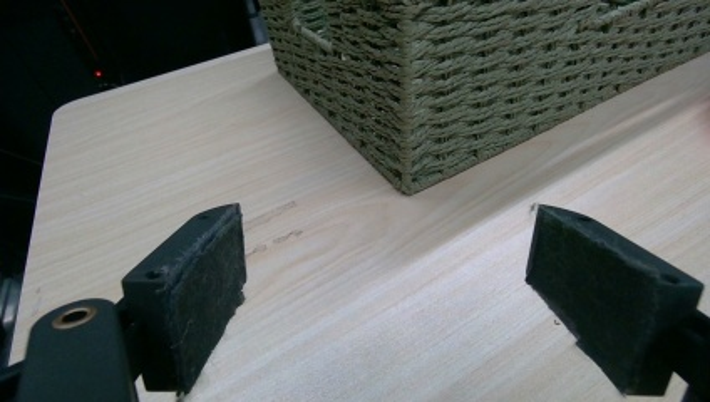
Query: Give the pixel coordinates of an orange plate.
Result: I can't answer that: there isn't an orange plate in the photo.
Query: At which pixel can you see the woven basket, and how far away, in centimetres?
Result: (493,76), 22.0cm
